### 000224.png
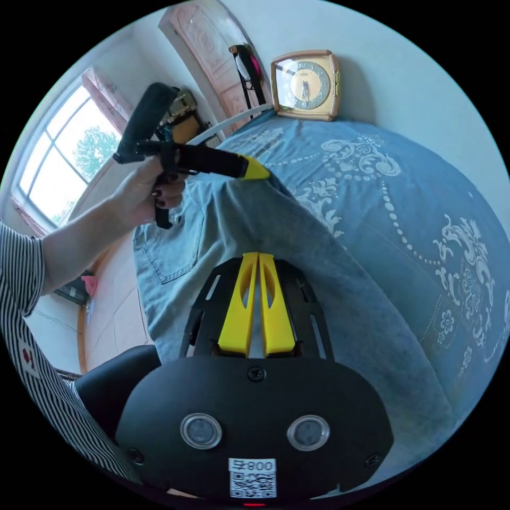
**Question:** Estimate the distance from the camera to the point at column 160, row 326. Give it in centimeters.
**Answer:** 21.1 cm

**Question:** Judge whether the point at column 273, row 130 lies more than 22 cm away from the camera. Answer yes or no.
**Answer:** yes

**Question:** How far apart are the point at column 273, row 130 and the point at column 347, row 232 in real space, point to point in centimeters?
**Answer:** 55.8 cm

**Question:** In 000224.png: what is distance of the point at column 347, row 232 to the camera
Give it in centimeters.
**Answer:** 21.2 cm

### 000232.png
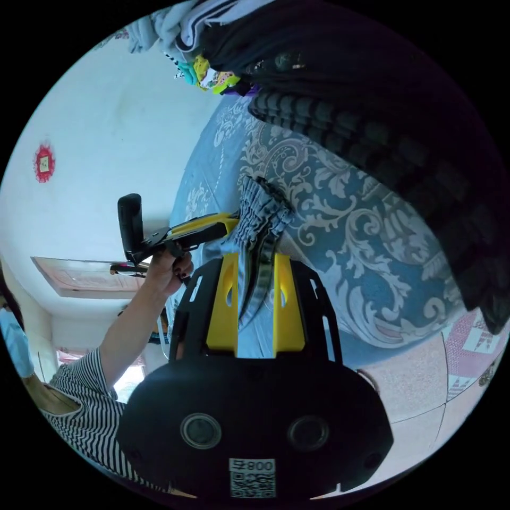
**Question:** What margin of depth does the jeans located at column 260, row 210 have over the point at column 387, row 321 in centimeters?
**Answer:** 8.4 cm

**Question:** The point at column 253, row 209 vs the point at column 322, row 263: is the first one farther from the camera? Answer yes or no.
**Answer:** yes

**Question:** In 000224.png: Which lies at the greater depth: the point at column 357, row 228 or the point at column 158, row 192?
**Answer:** the point at column 357, row 228

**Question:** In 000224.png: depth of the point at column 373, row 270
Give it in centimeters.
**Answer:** 17.4 cm

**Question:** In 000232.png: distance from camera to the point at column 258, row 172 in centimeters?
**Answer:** 24.8 cm

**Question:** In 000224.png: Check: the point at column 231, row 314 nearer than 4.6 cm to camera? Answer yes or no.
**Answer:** no

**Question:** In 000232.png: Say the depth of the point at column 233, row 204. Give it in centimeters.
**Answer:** 31.3 cm

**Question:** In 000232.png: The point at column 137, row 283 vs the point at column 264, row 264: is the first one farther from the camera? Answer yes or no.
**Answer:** yes

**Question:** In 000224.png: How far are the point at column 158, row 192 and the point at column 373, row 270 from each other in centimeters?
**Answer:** 31.4 cm

